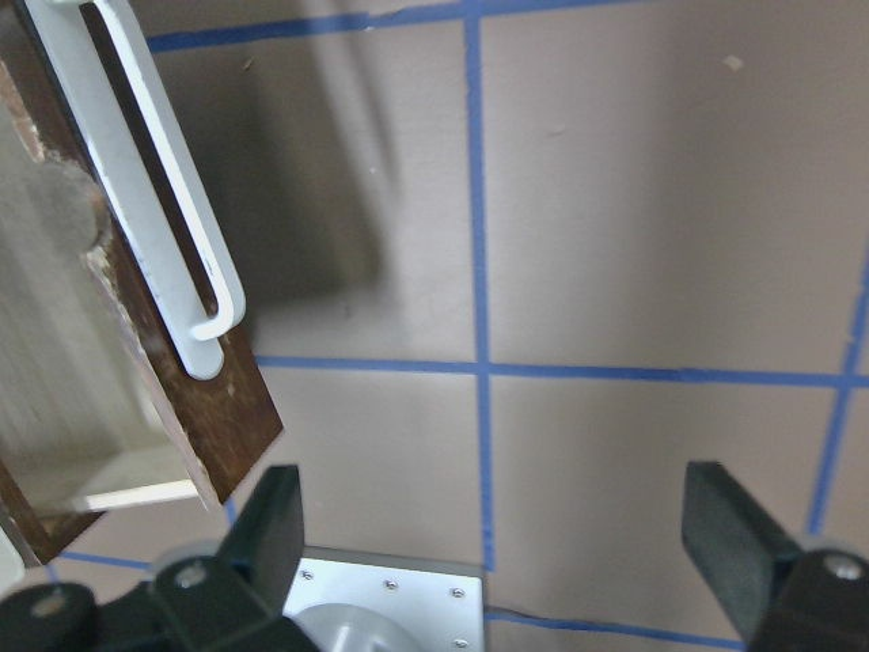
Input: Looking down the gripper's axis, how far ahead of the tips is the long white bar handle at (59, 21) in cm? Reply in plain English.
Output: 13 centimeters or so.
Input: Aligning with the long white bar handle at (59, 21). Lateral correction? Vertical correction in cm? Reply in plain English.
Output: Roughly 18 centimeters to the left and 14 centimeters up.
